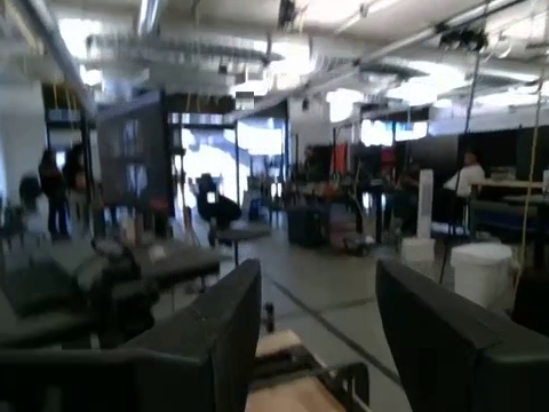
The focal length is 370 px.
- the surface at <211, 42> distance from viewpoint: 12.8 feet
- the surface at <434, 174> distance from viewpoint: 16.3 feet
- the surface at <58, 141> distance from viewpoint: 15.3 feet
- the surface at <450, 26> distance from viewpoint: 12.1 feet
- the surface at <37, 72> distance from viewpoint: 13.9 feet
- the surface at <44, 21> distance from viewpoint: 10.0 feet
- true distance the surface at <325, 112> to the surface at <211, 42>: 7.2 feet
- camera depth of the surface at <325, 112>: 18.2 feet
